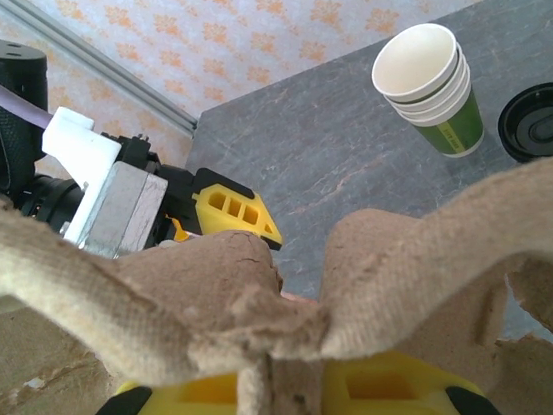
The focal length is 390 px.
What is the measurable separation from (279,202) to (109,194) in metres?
0.498

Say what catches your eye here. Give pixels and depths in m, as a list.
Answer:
- pulp cup carrier [393,260]: 0.053 m

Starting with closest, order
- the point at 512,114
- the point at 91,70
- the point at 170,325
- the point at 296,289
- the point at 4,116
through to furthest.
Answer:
the point at 170,325 < the point at 4,116 < the point at 512,114 < the point at 296,289 < the point at 91,70

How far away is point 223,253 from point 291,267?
0.522m

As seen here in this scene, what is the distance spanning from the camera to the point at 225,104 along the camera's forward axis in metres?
0.929

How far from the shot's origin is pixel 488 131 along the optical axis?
0.472 metres

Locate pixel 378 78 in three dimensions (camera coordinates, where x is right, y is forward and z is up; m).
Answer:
(0.109, 0.408, 0.138)

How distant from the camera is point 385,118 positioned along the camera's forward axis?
0.590 metres

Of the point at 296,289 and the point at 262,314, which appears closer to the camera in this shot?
the point at 262,314

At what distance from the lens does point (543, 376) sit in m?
0.090

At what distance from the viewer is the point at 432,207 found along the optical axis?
481 millimetres

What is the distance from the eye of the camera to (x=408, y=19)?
616mm

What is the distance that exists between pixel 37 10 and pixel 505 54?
0.837 metres

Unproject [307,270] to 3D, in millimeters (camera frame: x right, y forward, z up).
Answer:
(46, 574, -92)

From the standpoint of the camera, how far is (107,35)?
80.3 cm

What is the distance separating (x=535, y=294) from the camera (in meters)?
0.086

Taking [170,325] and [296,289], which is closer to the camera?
[170,325]

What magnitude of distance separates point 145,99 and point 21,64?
0.774 meters
